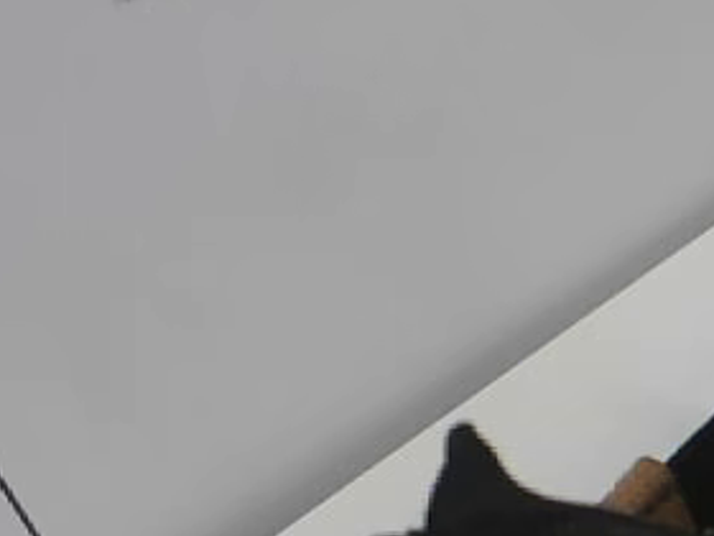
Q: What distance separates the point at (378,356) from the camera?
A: 480 mm
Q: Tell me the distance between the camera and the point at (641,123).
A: 515 mm
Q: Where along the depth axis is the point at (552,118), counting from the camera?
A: 488 mm
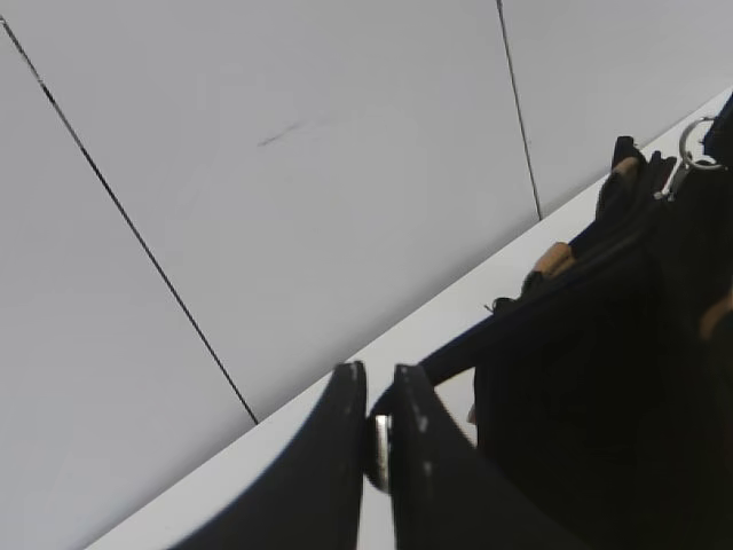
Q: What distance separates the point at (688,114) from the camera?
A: 659 mm
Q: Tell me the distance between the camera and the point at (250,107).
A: 384 mm
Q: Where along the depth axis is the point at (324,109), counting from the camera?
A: 413 mm
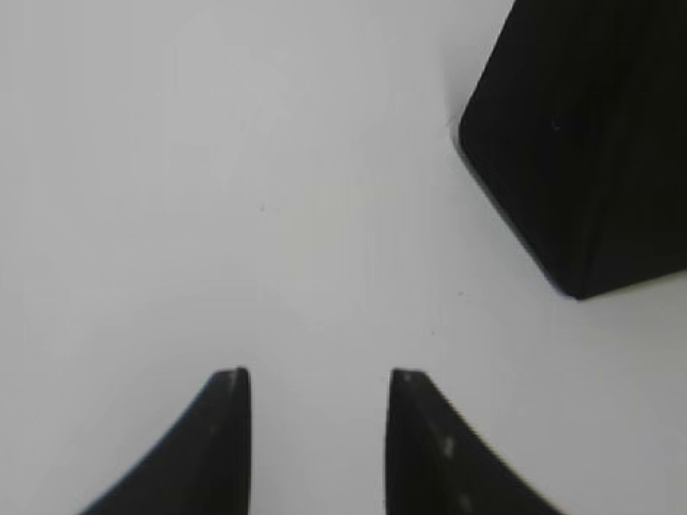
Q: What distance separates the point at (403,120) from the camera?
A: 533 mm
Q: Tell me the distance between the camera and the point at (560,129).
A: 398 mm
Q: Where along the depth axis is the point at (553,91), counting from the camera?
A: 394 mm
